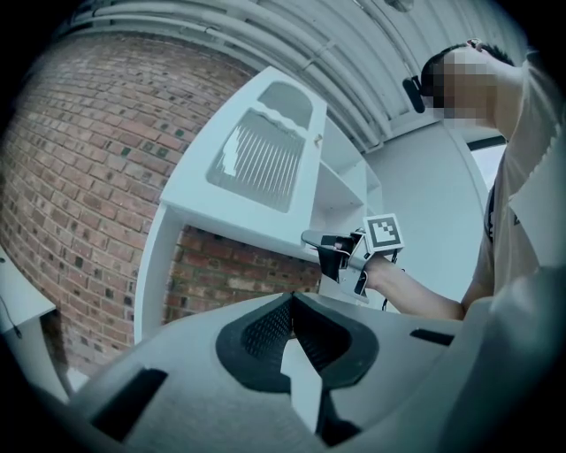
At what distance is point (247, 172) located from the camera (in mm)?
269

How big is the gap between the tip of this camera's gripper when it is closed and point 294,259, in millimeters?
600

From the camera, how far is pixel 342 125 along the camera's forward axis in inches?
44.33

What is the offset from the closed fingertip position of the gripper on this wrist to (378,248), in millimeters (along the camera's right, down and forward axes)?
(144, -17, 85)

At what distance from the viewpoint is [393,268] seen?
0.205m

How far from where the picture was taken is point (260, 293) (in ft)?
1.869

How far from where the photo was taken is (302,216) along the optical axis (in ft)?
1.080

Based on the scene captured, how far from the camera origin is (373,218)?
0.214 meters

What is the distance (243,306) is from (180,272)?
49.4 cm

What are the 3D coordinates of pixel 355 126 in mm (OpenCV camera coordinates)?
(662, -956, 1027)

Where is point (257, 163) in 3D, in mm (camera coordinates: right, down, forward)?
(-65, -144, 285)

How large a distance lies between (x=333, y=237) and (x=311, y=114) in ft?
1.574

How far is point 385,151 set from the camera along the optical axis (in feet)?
3.868

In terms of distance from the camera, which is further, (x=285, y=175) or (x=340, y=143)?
(x=340, y=143)

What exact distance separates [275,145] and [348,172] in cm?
61.9

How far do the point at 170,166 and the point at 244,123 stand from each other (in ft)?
1.243

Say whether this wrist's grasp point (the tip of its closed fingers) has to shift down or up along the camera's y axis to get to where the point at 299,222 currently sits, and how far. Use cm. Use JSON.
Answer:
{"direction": "up", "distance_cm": 6.3}

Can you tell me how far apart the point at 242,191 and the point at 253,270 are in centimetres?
40.6

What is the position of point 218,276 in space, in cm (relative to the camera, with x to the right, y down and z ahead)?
(-26.6, 20.0, 48.0)

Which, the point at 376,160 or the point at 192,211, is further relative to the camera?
the point at 376,160

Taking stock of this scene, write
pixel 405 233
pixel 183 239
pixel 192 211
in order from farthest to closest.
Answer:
pixel 405 233 → pixel 183 239 → pixel 192 211

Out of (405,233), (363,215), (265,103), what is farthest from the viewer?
(405,233)

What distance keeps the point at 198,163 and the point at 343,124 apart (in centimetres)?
135.8

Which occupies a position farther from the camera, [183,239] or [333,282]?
[333,282]

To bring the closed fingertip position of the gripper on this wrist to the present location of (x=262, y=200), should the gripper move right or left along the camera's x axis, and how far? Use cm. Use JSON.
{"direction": "left", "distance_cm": 5.9}

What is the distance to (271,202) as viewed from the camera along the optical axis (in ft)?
0.962

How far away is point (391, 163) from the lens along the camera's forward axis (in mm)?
1101
